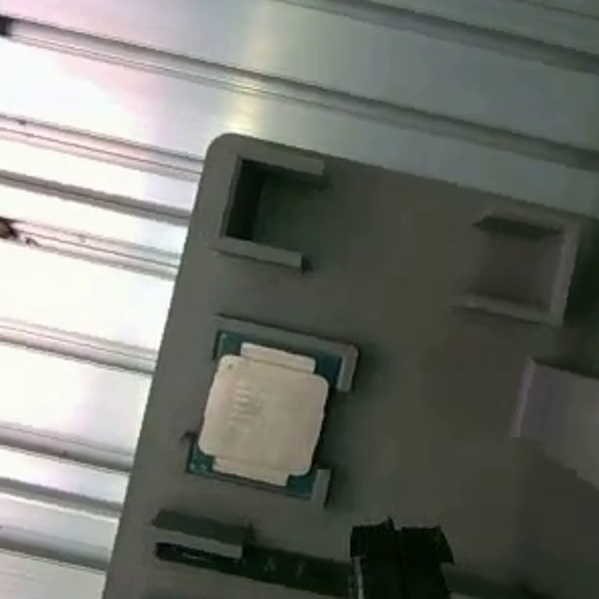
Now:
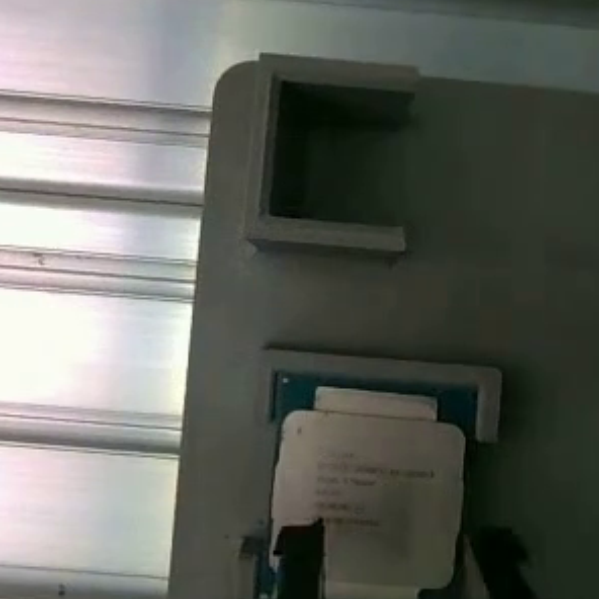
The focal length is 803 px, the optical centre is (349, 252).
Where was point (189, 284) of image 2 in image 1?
[173, 268]
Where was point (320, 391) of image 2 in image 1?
[245, 345]
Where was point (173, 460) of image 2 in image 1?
[146, 377]
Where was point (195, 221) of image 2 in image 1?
[183, 228]
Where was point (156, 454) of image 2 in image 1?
[135, 372]
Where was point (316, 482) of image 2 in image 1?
[234, 401]
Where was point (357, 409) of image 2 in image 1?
[265, 359]
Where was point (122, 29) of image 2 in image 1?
[155, 100]
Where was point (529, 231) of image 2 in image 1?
[393, 265]
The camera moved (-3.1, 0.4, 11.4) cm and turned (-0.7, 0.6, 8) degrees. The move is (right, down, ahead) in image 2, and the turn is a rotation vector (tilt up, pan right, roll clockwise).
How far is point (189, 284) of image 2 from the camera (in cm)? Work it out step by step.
In image 1: (173, 268)
Lens distortion: small
Corrected for the turn = (173, 268) rotated by (0.7, -0.6, -8) degrees = (168, 283)
Shift in x = 168 - 189 = -21 px
Pixels from centre = 168 - 349 = -181 px
Depth = (focal length · move right - pixels from centre · move ahead) / shift = (803 · (-3.1) - (-181) · 11.4) / (-21) = (-2489.3 - (-2063.4)) / (-21) = -425.9 / (-21) = 20.3 cm
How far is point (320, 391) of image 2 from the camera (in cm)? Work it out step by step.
In image 1: (245, 345)
Lens distortion: small
Corrected for the turn = (245, 345) rotated by (0.7, -0.6, -8) degrees = (250, 349)
Shift in x = 250 - 320 = -70 px
Pixels from centre = 250 - 349 = -99 px
Depth = (focal length · move right - pixels from centre · move ahead) / shift = (803 · (-3.1) - (-99) · 11.4) / (-70) = (-2489.3 - (-1128.6)) / (-70) = -1360.7 / (-70) = 19.4 cm
